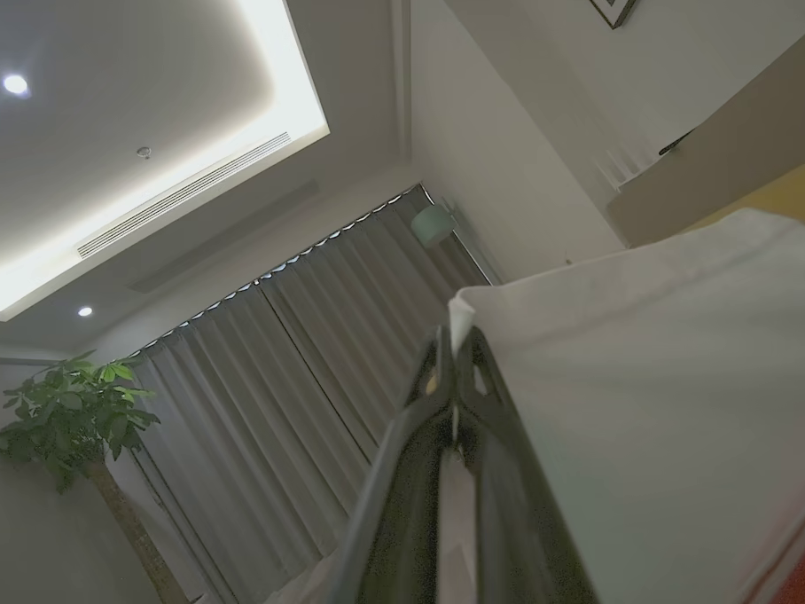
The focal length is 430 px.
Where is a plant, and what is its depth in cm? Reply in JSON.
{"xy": [81, 419], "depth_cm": 230.1}
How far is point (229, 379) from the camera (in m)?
3.216
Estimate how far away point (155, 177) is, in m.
2.378
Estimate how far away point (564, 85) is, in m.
1.736
